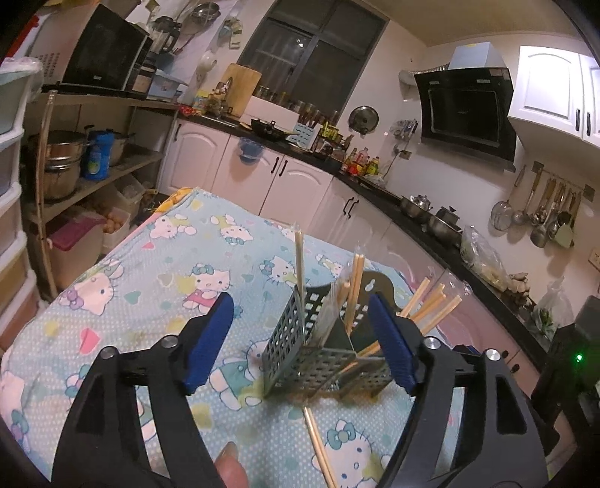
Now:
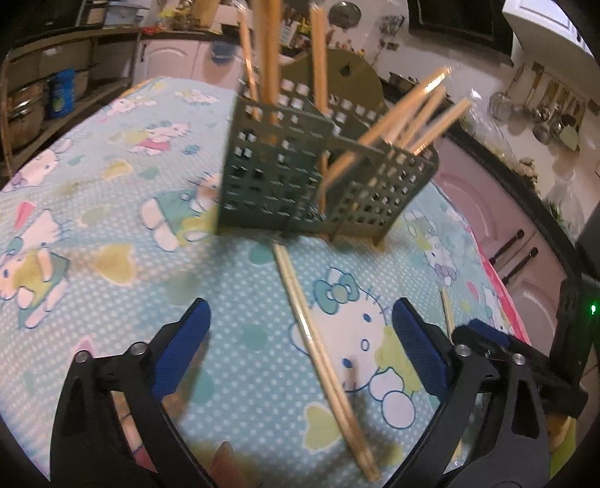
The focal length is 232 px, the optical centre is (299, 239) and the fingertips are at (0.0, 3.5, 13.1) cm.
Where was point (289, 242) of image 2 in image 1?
[313, 403]
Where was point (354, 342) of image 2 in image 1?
[349, 464]
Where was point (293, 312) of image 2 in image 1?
[314, 449]
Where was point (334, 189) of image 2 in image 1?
[348, 374]
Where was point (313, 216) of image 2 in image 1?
[331, 388]
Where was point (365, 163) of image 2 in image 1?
[372, 364]
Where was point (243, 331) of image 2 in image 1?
[285, 460]
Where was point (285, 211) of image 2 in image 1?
[313, 387]
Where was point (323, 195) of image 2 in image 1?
[339, 376]
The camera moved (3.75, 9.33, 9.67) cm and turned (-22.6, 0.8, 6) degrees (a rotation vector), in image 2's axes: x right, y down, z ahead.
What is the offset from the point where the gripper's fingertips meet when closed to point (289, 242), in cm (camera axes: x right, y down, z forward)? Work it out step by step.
In image 1: (313, 403)
Lens distortion: too large to triangulate
Depth by eye ≈ 19.8 cm
Right of the camera = (x - centre x) · depth / focal length = (289 - 299) · 19.8 / 232 = -0.9 cm
Down from the camera = (y - centre y) · depth / focal length = (242 - 239) · 19.8 / 232 = 0.3 cm
From the fingertips = (right, down, depth) - fingertips = (-0.9, 0.3, 19.8) - (0.0, 3.5, 13.1) = (-0.9, -3.2, 6.7) cm
Between the fingers? no
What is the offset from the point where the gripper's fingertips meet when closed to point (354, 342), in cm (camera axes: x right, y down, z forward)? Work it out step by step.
In image 1: (349, 464)
Lens distortion: too large to triangulate
Depth by eye ≈ 15.2 cm
Right of the camera ≈ 3.9 cm
Down from the camera ≈ 7.4 cm
From the fingertips = (right, down, depth) - fingertips = (3.9, 7.4, 15.2) - (0.0, 3.5, 13.1) = (3.9, 3.9, 2.1) cm
Between the fingers? no
